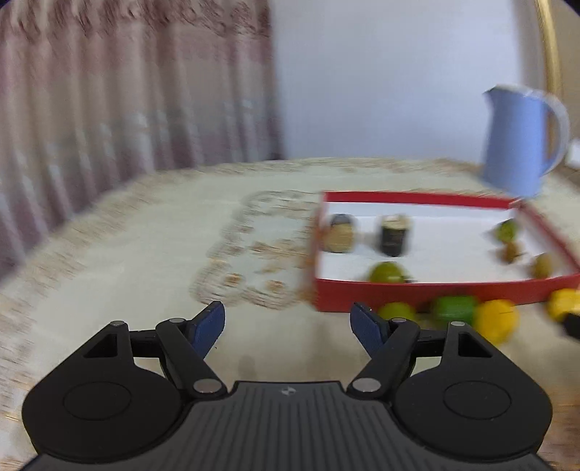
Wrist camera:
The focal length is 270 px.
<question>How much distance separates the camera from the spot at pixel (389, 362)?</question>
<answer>Approx. 6.8 centimeters.</answer>
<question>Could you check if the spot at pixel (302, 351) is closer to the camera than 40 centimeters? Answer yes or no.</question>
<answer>Yes.</answer>
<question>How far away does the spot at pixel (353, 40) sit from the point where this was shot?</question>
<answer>Approx. 91.9 centimeters.</answer>
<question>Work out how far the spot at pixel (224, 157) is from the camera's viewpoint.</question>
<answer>Approx. 109.5 centimeters.</answer>
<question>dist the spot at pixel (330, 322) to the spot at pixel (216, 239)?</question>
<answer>Approx. 19.0 centimeters.</answer>
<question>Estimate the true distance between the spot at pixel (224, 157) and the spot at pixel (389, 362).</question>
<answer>Approx. 113.7 centimeters.</answer>
